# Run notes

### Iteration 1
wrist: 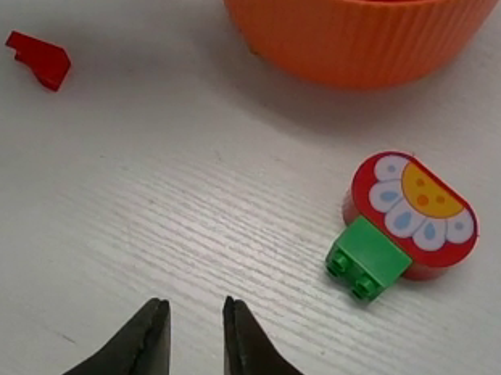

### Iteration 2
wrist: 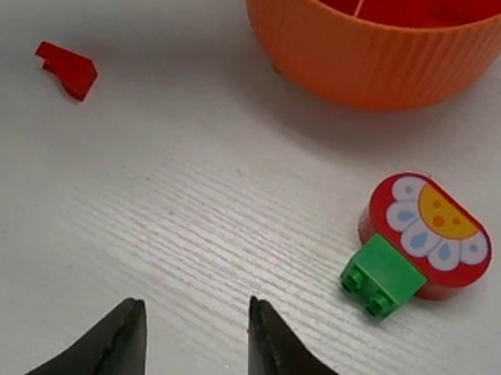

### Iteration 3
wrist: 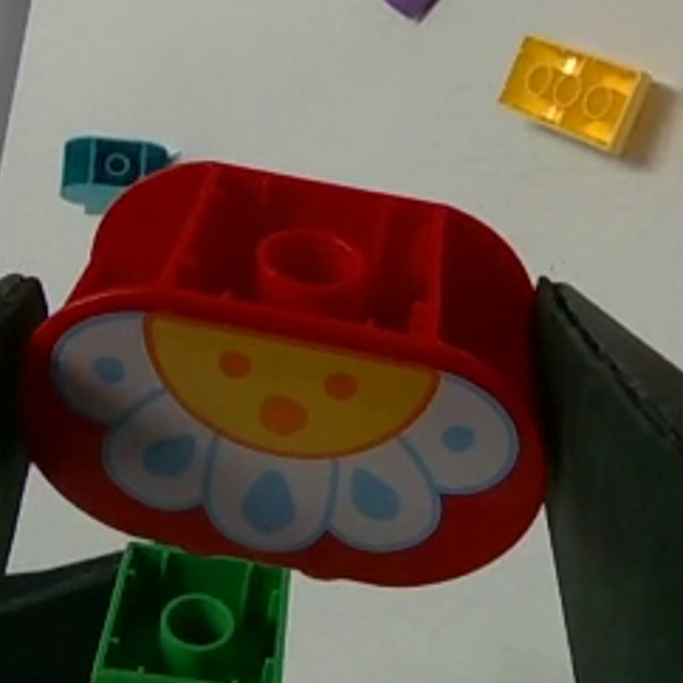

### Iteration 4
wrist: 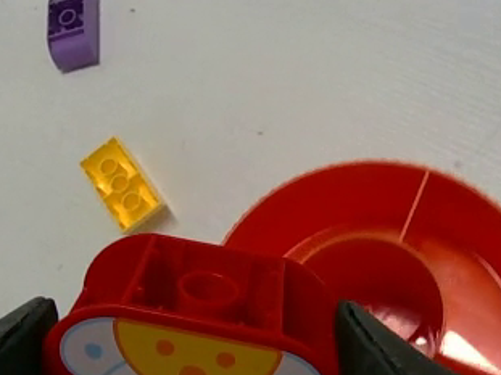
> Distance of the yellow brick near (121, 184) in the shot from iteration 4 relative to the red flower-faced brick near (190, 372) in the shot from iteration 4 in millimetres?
Somewhere around 297 millimeters.
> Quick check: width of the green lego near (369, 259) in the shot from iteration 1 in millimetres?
My estimate is 31 millimeters.
